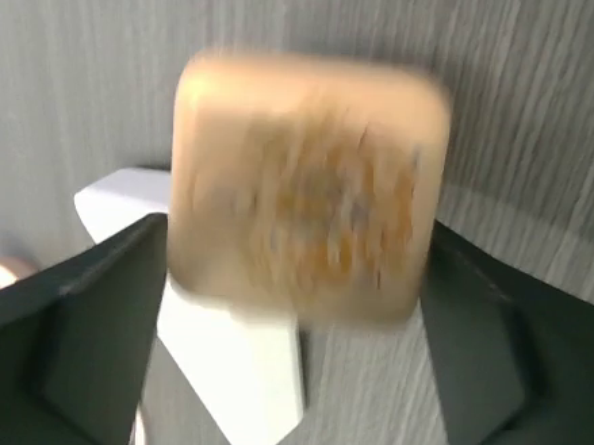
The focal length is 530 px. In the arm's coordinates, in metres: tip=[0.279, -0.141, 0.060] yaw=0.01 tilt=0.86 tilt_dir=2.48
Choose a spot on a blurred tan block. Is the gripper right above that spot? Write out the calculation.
Blurred tan block: at (311, 199)
Spot straight below the gripper: (289, 228)
Error right in the image ~ 0.016 m
Error up in the image ~ 0.017 m
Image right, in the arm's axes = (cos(yaw), sin(yaw)) = (cos(0.01), sin(0.01)) = (1.000, 0.010)
Image up, in the arm's axes = (-sin(yaw), cos(yaw)) = (-0.010, 1.000)
Move = error right * image right + error up * image up = 0.016 * (1.000, 0.010) + 0.017 * (-0.010, 1.000) = (0.016, 0.017) m
New position = tip + move = (0.279, -0.141) + (0.016, 0.017) = (0.295, -0.124) m
Distance to move = sqrt(0.016**2 + 0.017**2) = 0.023 m
Lined up (within 0.02 m)? 0.023 >= 0.02, so no
